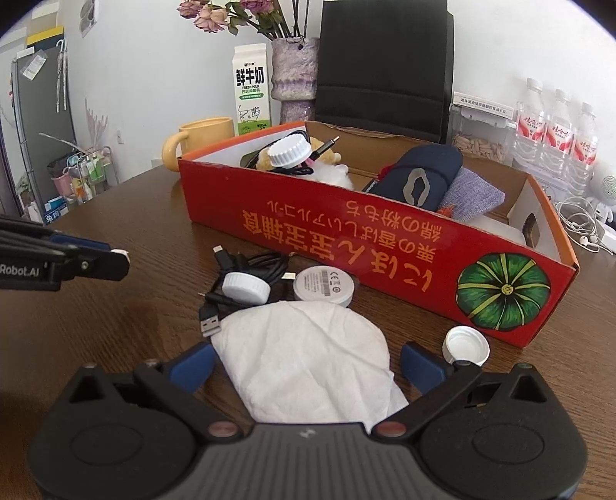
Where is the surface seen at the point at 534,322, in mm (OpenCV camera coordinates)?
(141, 28, 136)

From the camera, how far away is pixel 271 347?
0.136m

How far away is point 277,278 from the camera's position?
7.09 inches

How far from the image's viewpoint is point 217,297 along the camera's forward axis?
177mm

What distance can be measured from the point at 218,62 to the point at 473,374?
98.2 cm

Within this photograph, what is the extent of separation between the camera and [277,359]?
5.15 inches

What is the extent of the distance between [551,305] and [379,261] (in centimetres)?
11.7

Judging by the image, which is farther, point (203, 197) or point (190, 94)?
point (190, 94)

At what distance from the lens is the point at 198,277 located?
0.211m

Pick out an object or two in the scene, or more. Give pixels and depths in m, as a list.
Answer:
- white disc (323, 287): 0.188 m
- white round cap (246, 289): 0.162 m
- open white bottle cap (466, 344): 0.149 m
- white paper tissue (304, 358): 0.130 m

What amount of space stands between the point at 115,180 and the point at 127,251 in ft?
5.715

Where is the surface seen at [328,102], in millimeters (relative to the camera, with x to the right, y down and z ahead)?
(40, -347, 491)

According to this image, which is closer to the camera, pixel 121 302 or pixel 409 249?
pixel 409 249

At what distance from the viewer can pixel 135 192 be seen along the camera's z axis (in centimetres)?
37.9

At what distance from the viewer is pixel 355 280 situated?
199 millimetres

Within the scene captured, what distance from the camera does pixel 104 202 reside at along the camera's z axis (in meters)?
0.357

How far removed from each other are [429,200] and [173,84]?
3.571 ft

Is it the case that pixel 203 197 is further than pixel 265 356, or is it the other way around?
pixel 203 197
